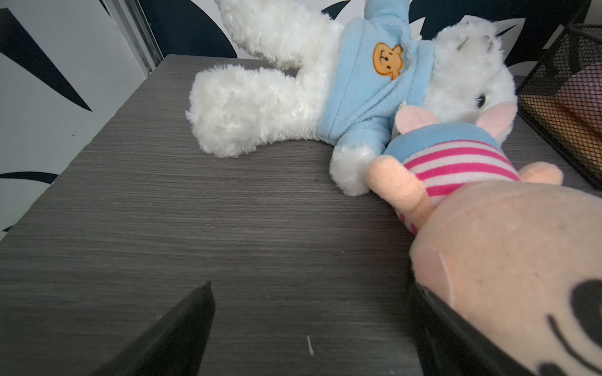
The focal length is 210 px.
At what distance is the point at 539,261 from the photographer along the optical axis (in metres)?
0.075

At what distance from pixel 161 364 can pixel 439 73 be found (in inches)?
8.84

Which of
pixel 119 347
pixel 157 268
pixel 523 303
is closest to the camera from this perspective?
pixel 523 303

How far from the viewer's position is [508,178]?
120mm

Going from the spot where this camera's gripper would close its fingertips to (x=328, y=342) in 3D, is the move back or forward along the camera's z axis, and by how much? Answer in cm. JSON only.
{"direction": "forward", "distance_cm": 3.7}

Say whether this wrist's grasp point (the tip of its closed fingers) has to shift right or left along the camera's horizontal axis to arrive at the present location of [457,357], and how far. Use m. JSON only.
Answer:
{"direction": "right", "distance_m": 0.051}

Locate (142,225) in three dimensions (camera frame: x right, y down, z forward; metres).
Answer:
(-0.136, 0.034, 0.173)

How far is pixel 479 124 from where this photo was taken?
0.557 ft

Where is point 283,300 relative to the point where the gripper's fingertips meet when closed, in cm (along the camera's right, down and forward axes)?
(-1.6, 2.7, 5.0)

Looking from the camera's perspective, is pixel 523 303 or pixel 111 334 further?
pixel 111 334

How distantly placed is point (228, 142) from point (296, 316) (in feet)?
0.420

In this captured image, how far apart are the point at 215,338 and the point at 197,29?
42.0 cm

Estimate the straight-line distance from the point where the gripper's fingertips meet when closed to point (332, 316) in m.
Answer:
0.060

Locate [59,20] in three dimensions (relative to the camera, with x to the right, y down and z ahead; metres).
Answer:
(-0.320, -0.193, 0.270)

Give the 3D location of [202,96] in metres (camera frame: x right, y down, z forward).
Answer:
(-0.073, -0.056, 0.147)

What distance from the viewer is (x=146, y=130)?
0.813ft

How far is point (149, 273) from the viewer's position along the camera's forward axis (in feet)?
0.496

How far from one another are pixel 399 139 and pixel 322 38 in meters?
0.114

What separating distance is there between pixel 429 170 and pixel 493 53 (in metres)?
0.111

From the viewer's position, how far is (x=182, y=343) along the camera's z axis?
8.1 centimetres

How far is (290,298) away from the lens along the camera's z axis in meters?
0.146

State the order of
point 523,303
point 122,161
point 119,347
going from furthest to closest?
point 122,161
point 119,347
point 523,303

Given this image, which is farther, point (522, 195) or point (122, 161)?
point (122, 161)

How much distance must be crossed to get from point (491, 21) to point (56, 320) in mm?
617

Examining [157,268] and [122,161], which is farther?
[122,161]

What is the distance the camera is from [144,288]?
0.146 meters

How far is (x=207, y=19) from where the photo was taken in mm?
345
